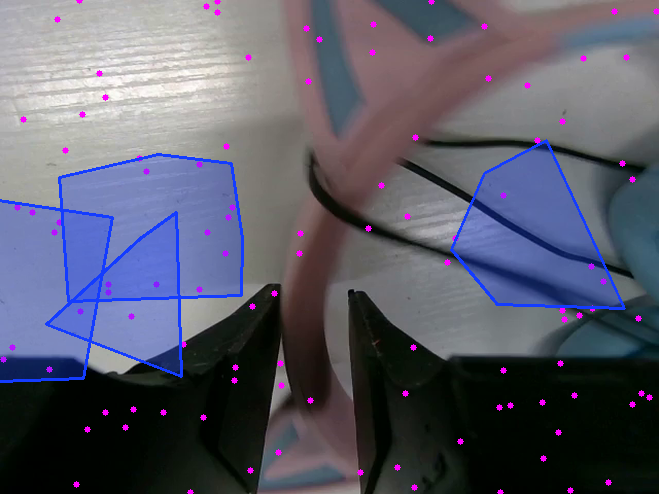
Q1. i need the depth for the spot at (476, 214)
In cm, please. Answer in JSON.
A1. {"result_cm": 15.6}

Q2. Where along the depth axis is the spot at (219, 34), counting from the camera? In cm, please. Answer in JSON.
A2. {"result_cm": 12.0}

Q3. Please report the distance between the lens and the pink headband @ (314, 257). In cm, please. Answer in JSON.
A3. {"result_cm": 13.8}

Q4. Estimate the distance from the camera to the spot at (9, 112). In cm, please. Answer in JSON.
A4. {"result_cm": 12.2}

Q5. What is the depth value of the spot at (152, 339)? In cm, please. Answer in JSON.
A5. {"result_cm": 16.3}

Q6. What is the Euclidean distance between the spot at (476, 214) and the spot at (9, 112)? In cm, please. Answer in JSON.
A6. {"result_cm": 16.0}

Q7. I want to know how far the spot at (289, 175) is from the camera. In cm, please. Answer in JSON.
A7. {"result_cm": 14.1}

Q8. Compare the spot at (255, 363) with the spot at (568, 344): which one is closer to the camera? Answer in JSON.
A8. {"result": "spot at (255, 363)"}

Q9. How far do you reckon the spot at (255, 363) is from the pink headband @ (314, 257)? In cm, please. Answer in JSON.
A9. {"result_cm": 4.3}

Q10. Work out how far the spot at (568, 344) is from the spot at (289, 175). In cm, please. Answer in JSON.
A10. {"result_cm": 15.0}

